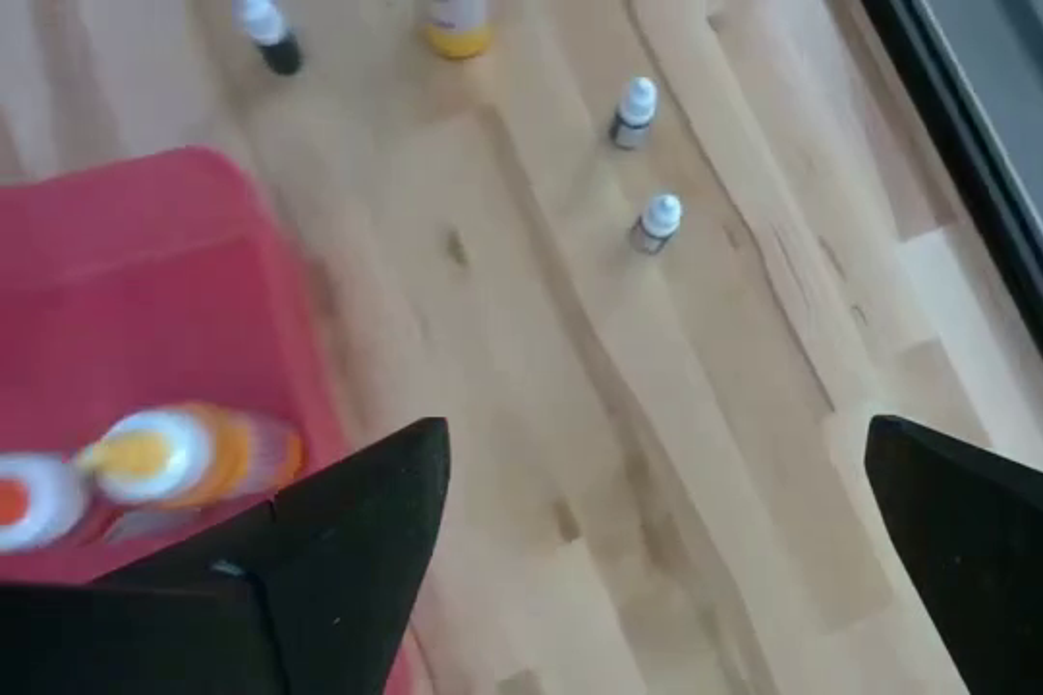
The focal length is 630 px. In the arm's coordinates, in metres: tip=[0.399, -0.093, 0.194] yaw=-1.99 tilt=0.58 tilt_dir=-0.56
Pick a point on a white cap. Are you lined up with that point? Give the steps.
White cap: pixel (45, 475)
Going straight down, the gripper lands at: (599, 474)
Offset right in the image ~ -0.174 m
Offset up in the image ~ -0.002 m
Image right, in the arm's axes = (cos(yaw), sin(yaw)) = (cos(-1.99), sin(-1.99)) = (-0.407, -0.913)
Image up, in the arm's axes = (-sin(yaw), cos(yaw)) = (0.913, -0.407)
Move = offset right * image right + offset up * image up = -0.174 * (-0.407, -0.913) + (-0.002) * (0.913, -0.407) = (0.069, 0.160) m
Goal = tip + move = (0.399, -0.093) + (0.069, 0.160) = (0.468, 0.067) m
Length of the move = sqrt(0.069**2 + 0.160**2) = 0.174 m
Lined up (within 0.02 m)? 0.174 >= 0.02, so no
